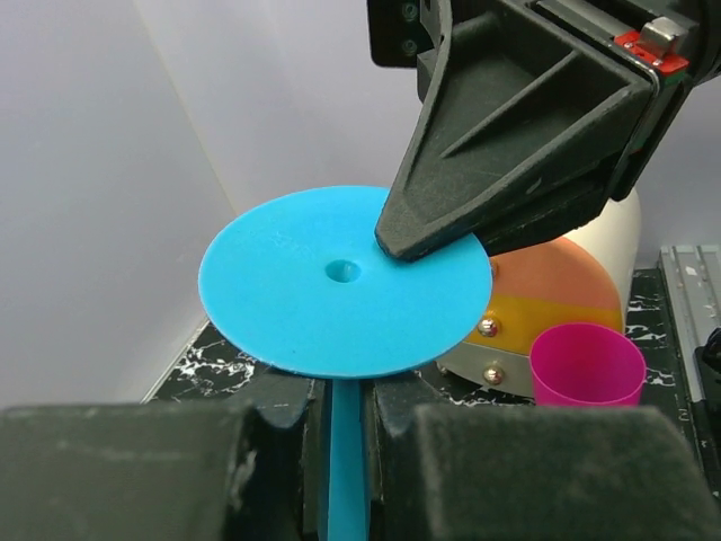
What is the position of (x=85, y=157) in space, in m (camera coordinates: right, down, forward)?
(-0.385, -0.168, 0.630)

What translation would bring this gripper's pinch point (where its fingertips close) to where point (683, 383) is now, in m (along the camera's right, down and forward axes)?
(0.365, 0.102, 0.329)

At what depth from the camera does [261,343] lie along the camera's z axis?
0.096m

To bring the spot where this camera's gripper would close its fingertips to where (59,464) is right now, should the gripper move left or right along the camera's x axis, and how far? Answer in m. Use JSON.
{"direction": "left", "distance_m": 0.019}

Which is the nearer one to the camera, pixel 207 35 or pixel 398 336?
pixel 398 336

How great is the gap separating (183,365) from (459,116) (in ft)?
2.307

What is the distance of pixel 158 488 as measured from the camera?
0.100ft

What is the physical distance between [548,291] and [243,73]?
1.800 feet

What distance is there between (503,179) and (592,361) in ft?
1.079

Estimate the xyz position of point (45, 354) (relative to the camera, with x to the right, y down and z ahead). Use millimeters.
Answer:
(-412, 109, 586)

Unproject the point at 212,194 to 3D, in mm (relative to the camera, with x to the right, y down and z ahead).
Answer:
(-270, -153, 850)

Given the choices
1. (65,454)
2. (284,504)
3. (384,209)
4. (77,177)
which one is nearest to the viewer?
(65,454)

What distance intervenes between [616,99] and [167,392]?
0.722 metres

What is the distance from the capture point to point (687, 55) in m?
0.117

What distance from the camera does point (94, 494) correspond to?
3.0 cm

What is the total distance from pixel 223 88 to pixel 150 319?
1.306 ft

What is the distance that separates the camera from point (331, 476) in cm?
10.9

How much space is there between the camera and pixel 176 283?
0.783 meters

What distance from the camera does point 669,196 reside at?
0.582 m

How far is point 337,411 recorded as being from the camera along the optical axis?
0.104m

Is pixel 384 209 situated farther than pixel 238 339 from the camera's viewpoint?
Yes

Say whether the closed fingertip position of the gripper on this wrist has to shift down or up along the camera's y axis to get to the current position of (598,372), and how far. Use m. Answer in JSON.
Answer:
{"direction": "down", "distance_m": 0.067}

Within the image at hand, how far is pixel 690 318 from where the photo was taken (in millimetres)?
540

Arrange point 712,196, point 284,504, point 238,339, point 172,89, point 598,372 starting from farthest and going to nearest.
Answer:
point 172,89 > point 712,196 > point 598,372 > point 238,339 > point 284,504

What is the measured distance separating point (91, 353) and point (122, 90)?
1.313 feet

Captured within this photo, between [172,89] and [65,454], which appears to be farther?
[172,89]

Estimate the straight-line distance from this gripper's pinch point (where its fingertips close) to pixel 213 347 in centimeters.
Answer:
65.2
